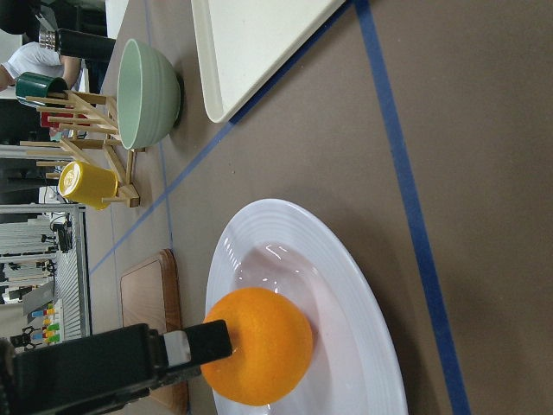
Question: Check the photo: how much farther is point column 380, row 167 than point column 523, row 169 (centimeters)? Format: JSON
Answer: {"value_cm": 6.5}

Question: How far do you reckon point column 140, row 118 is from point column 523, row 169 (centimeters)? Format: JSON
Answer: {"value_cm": 39.7}

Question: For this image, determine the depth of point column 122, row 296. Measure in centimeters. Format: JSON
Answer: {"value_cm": 74.6}

